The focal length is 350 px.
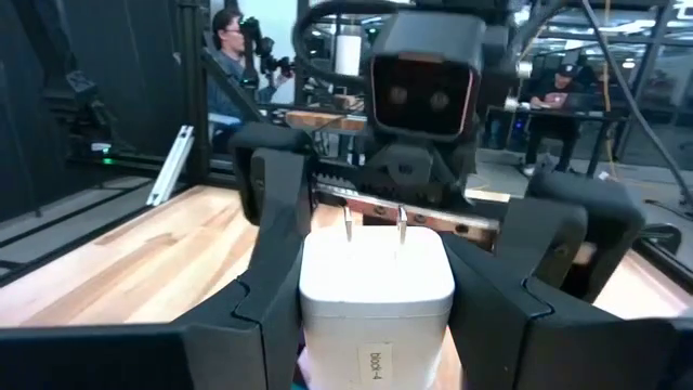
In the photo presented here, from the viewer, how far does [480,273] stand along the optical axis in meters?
0.076

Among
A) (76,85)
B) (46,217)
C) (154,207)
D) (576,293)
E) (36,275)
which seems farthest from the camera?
(46,217)

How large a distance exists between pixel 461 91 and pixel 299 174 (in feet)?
0.254

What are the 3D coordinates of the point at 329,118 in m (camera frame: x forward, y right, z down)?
(1.593, -0.065, -0.330)

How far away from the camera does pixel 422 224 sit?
162 millimetres

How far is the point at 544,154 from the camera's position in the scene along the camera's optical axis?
369.4 centimetres

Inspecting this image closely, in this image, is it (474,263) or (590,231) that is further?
(590,231)

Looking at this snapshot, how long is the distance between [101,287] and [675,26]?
4857mm

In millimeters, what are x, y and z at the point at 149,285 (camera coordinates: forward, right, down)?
(355, -197, 95)

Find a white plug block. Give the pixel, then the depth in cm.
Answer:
(375,284), 8.3 cm

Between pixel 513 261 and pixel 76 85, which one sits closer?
pixel 513 261

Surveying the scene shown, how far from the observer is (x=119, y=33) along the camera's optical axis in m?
2.564

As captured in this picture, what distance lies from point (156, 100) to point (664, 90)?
4832 mm

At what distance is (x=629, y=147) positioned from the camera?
3774 mm

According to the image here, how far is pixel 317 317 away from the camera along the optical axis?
8.2 centimetres

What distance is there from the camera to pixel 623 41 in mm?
3512

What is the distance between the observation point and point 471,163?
0.578 ft

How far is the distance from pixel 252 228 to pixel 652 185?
14.355 ft
